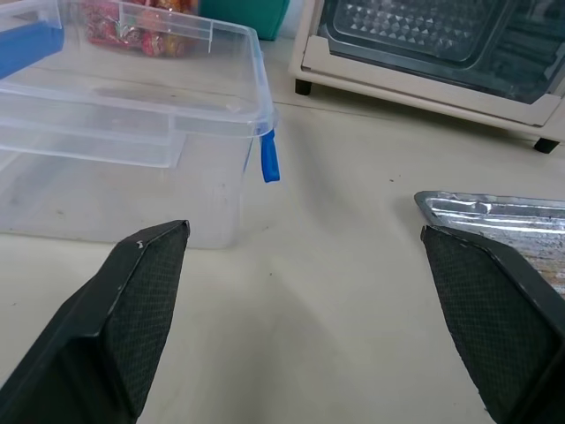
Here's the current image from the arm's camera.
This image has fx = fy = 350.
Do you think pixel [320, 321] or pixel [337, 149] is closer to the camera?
pixel [320, 321]
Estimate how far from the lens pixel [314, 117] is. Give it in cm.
32
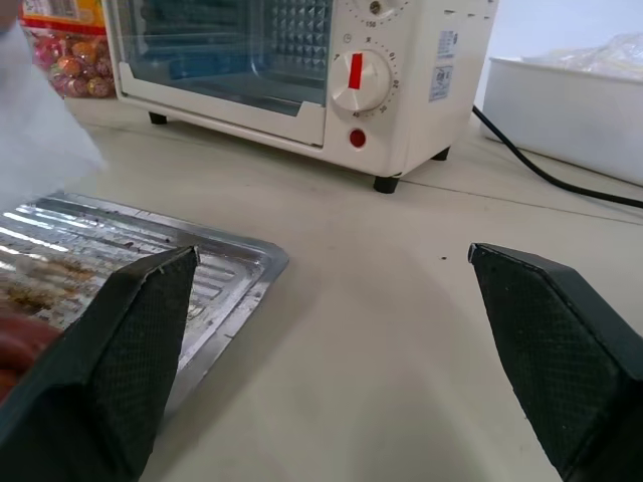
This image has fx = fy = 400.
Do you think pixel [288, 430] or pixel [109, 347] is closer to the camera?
pixel [109, 347]
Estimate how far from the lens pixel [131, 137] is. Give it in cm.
39
